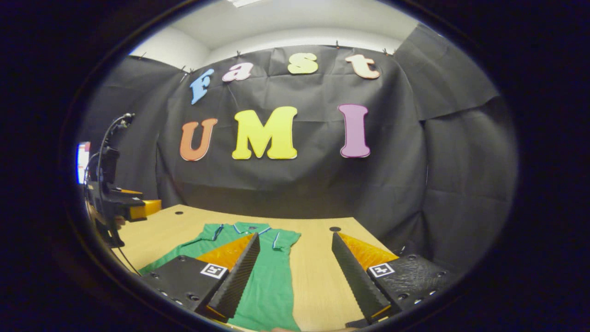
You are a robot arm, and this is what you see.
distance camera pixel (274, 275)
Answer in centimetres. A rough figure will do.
30
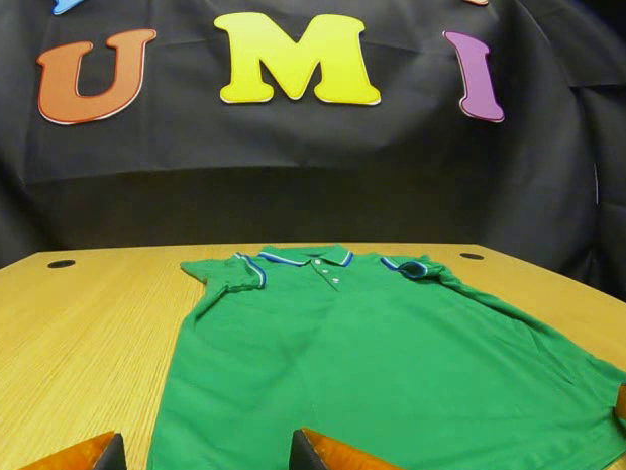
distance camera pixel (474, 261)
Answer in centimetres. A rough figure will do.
63
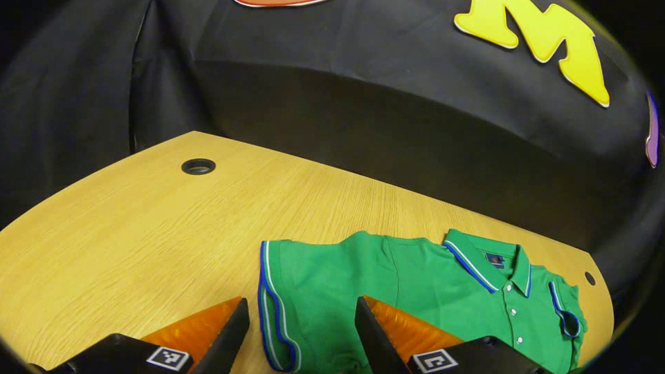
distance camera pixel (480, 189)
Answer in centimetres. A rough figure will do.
35
